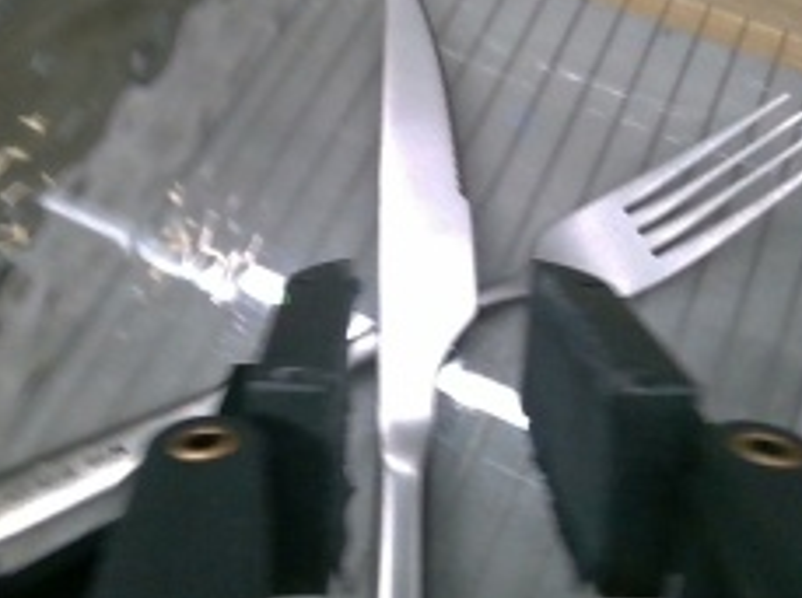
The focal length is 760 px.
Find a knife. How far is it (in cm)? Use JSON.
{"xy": [429, 278], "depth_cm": 16.4}
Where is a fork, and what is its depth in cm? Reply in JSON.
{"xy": [635, 236], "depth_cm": 17.4}
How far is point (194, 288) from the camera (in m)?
0.174
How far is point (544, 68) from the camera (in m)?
0.196
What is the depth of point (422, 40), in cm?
19.7
